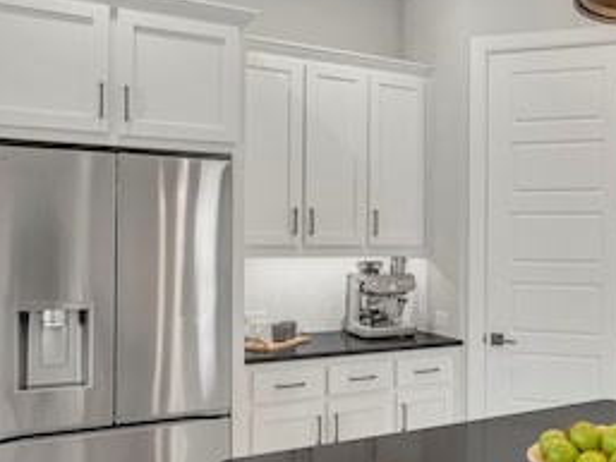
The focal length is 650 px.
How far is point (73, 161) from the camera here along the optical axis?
2.72m

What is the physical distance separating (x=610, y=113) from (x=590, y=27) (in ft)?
1.49

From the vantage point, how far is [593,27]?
325cm

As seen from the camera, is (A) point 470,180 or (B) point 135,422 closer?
(B) point 135,422

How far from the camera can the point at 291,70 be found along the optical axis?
3558 mm

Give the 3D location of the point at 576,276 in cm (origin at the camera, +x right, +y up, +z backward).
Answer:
(141, -24, -325)

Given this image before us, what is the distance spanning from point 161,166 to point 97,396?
3.21ft

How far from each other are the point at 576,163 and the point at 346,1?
1773 millimetres

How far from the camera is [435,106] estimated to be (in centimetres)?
379

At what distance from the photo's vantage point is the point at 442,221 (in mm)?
3681

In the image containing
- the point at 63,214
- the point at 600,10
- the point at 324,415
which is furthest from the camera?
the point at 324,415

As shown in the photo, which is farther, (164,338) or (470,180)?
(470,180)

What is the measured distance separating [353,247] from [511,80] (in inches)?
49.4

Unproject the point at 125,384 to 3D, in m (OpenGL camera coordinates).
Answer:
(-0.73, -0.64, -2.77)

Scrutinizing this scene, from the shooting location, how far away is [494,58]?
3466mm

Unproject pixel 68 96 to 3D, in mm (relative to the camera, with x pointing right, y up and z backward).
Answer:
(-944, 538, -2774)

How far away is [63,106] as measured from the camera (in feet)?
9.08

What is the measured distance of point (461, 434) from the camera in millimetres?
1829

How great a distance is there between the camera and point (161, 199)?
2.86 meters

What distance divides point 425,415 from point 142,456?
4.79ft

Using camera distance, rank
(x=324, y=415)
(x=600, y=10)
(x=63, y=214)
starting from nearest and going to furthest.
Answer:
(x=600, y=10)
(x=63, y=214)
(x=324, y=415)

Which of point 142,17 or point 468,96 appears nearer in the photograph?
point 142,17

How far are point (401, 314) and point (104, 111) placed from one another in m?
1.92
